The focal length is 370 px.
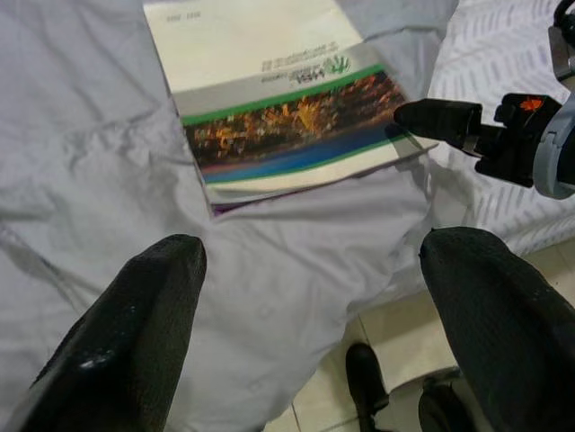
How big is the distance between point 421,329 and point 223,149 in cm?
67.1

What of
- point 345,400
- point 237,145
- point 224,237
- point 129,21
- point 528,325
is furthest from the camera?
point 345,400

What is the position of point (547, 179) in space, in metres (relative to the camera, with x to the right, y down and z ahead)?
(0.156, -0.023, 0.218)

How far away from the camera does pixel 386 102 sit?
13.38 inches

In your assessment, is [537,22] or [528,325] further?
[537,22]

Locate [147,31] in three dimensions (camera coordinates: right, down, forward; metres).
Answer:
(-0.149, -0.192, 0.369)

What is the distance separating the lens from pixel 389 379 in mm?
751

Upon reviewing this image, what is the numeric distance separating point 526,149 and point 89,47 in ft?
1.28

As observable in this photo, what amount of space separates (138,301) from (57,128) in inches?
12.63

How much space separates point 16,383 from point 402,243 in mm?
322

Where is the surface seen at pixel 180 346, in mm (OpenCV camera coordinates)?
(-26, 29, 83)

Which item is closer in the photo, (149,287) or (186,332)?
(149,287)

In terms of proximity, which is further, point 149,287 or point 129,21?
point 129,21

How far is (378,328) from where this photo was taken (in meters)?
0.78

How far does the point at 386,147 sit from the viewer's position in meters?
0.32

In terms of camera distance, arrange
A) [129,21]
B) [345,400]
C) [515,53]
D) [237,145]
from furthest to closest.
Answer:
[345,400], [515,53], [129,21], [237,145]

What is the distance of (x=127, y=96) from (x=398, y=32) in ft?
0.91

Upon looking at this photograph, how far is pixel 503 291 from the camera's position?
0.07m

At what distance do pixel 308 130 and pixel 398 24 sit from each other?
161 millimetres

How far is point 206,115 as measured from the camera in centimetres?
32.3

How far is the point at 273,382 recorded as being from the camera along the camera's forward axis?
285mm

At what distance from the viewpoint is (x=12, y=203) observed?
0.23 metres

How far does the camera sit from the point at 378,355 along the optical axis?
2.505ft
